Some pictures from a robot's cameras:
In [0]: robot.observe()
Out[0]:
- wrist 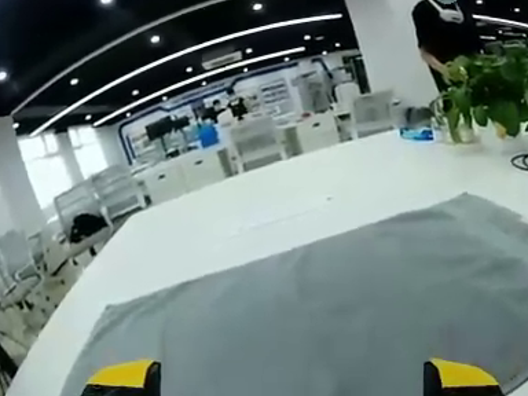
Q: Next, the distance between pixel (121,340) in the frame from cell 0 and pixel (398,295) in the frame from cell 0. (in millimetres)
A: 401
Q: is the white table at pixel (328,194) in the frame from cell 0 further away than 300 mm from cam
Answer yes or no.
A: Yes
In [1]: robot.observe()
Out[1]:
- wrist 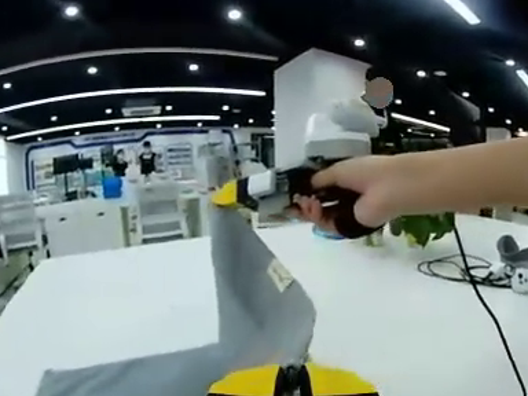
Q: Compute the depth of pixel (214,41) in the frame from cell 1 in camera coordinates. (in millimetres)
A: 3667
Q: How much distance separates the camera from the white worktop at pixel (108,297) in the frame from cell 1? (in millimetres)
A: 632
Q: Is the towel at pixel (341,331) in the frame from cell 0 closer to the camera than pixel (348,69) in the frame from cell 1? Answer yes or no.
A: Yes
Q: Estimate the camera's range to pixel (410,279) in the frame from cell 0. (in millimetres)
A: 310
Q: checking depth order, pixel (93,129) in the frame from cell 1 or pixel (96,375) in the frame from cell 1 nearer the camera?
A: pixel (96,375) in the frame from cell 1
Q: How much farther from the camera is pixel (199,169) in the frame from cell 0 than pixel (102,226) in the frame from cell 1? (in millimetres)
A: 415
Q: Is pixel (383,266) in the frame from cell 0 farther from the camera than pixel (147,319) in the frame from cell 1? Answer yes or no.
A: No
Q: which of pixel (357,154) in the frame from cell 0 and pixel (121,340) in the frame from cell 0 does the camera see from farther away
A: pixel (357,154) in the frame from cell 0
